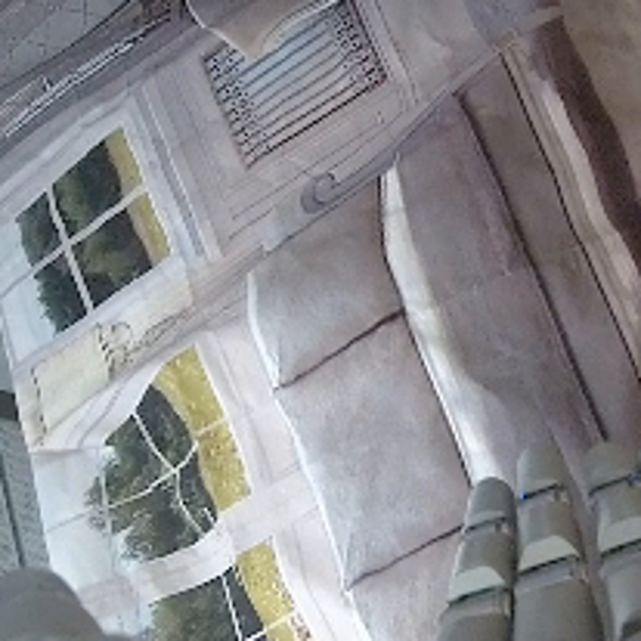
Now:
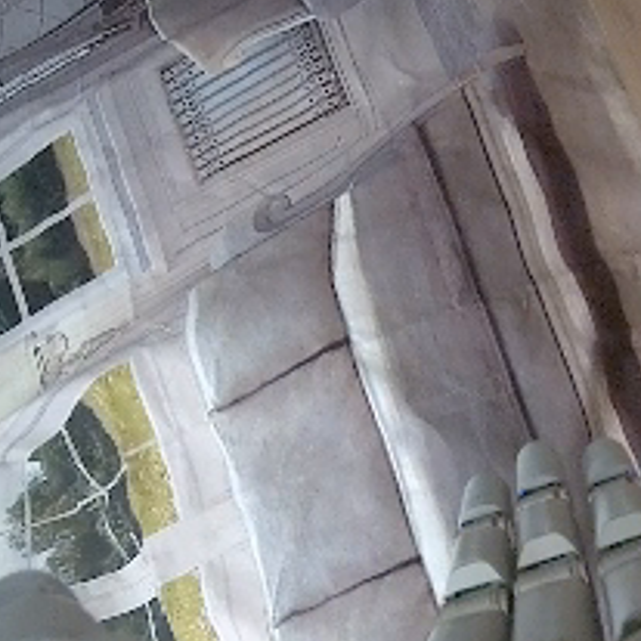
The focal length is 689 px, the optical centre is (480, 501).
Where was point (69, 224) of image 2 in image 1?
[125, 217]
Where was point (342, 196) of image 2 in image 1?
[388, 171]
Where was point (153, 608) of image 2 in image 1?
[228, 578]
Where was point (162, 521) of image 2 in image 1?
[234, 495]
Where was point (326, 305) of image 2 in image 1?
[380, 278]
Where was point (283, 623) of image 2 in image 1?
[355, 585]
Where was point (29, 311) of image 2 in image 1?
[93, 303]
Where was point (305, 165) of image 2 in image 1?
[347, 143]
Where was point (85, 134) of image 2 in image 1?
[134, 128]
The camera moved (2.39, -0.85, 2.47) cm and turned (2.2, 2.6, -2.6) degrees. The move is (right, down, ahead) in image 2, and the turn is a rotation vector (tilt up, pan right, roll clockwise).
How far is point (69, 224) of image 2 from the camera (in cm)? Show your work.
In image 1: (125, 217)
Lens distortion: small, but non-square pixels can throw off triangulation
Estimated depth ~ 77.6 cm
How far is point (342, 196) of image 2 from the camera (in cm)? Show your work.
In image 1: (388, 171)
Lens distortion: small, but non-square pixels can throw off triangulation
Estimated depth ~ 63.9 cm
